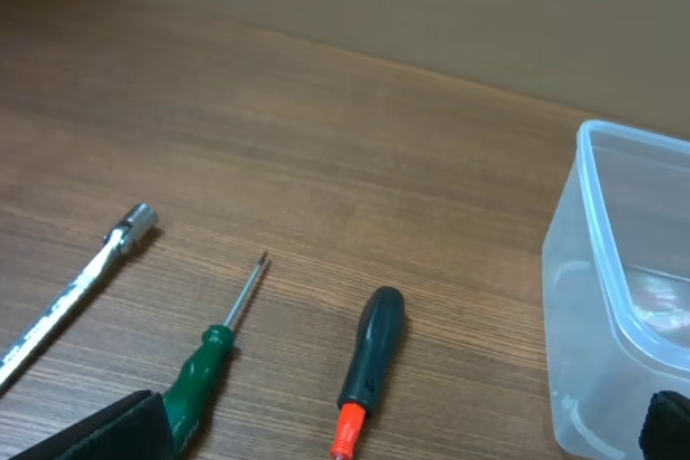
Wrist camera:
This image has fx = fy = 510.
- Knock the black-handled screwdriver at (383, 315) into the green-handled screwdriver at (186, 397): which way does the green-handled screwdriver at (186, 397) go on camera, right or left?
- Left
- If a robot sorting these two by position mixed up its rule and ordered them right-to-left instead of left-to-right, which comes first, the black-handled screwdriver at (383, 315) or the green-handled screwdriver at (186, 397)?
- The black-handled screwdriver
